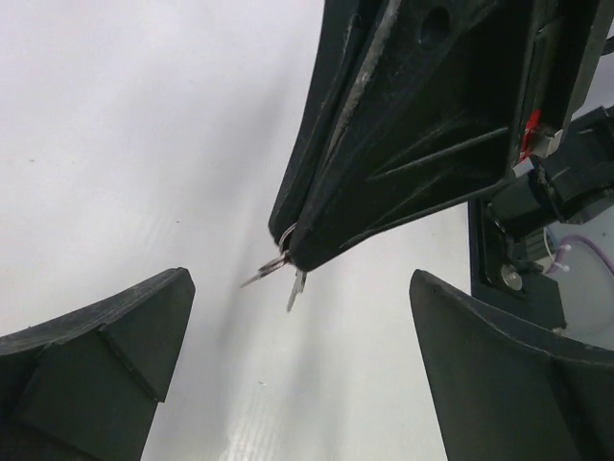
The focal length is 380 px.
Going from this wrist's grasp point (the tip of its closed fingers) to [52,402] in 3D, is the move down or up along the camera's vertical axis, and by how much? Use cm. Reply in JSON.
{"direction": "down", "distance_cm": 1.7}

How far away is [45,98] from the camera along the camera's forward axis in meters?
0.265

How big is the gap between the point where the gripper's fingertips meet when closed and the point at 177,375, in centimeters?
13.0

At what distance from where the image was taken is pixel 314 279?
0.984 feet

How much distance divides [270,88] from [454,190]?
0.288m

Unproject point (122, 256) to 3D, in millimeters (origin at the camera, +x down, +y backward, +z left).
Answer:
(15, -242, 123)

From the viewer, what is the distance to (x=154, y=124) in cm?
29.6

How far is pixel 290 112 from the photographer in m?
0.370

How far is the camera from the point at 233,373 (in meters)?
0.242

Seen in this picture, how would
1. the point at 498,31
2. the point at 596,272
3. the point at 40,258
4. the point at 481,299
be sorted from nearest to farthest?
the point at 498,31
the point at 40,258
the point at 481,299
the point at 596,272

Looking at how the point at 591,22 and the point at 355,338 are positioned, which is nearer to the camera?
the point at 591,22

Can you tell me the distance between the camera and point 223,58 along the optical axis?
36.1 cm

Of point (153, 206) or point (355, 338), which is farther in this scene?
point (355, 338)

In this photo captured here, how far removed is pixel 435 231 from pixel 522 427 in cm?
33.4

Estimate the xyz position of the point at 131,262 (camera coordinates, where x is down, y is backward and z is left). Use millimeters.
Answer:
(19, -244, 117)

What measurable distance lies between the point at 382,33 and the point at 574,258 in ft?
1.698

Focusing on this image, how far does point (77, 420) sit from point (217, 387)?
0.537 feet

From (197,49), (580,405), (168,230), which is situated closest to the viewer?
(580,405)

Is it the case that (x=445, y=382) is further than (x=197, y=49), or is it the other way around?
(x=197, y=49)

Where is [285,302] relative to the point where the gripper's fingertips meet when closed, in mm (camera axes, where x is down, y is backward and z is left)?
(34, -131, 15)

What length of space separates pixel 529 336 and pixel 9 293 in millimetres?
251

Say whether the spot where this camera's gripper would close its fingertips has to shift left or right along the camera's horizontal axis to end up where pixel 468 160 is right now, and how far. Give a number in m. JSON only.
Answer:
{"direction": "right", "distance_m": 0.059}

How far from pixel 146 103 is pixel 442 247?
0.306 metres

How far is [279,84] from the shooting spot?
1.248ft

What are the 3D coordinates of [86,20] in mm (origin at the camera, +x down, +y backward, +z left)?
(-178, -310, 187)

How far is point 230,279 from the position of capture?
0.269 meters

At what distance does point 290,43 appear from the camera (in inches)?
16.45
